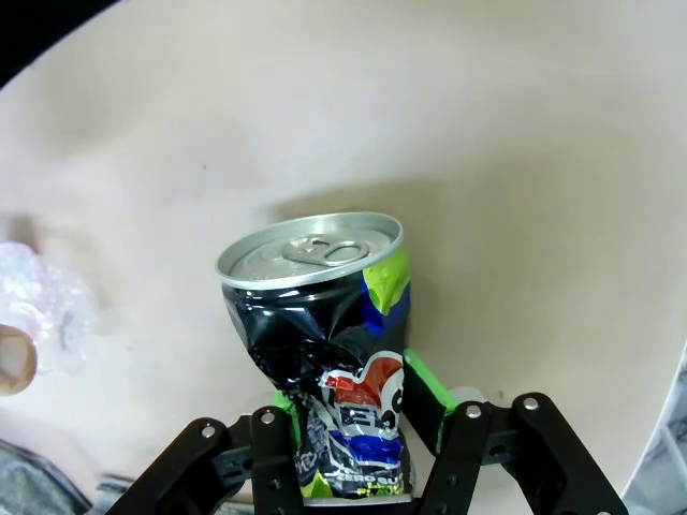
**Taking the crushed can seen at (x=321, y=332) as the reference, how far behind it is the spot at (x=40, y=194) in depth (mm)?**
About 40 mm

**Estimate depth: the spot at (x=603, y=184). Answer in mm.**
About 104 mm

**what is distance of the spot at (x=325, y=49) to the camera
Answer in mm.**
About 102 mm

